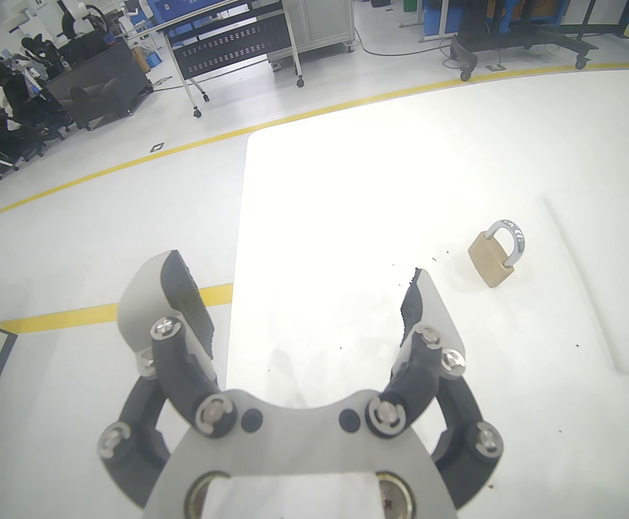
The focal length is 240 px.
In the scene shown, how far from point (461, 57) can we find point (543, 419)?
8.201 ft

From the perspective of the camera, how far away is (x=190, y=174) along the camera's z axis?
1.78m

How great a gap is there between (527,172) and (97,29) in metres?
4.58

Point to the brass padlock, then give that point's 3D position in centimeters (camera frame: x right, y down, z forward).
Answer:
(495,259), at (17.8, -0.1, 21.3)

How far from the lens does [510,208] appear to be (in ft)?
0.84

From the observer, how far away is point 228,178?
163.4 centimetres

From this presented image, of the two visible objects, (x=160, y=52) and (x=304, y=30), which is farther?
(x=160, y=52)

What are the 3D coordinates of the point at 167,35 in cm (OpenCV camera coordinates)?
(-119.8, -195.1, 187.4)

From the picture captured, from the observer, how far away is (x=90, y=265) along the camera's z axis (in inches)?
57.05

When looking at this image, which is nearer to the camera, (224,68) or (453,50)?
(453,50)

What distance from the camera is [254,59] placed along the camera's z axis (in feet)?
10.02

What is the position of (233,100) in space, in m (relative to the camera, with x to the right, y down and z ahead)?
(-0.749, -1.663, 2.396)

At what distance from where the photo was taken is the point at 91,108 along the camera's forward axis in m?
2.89

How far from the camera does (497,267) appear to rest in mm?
211

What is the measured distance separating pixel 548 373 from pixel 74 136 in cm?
491.6

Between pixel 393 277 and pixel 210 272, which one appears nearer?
pixel 393 277

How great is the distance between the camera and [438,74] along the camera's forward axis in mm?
1836

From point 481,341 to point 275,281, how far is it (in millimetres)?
199
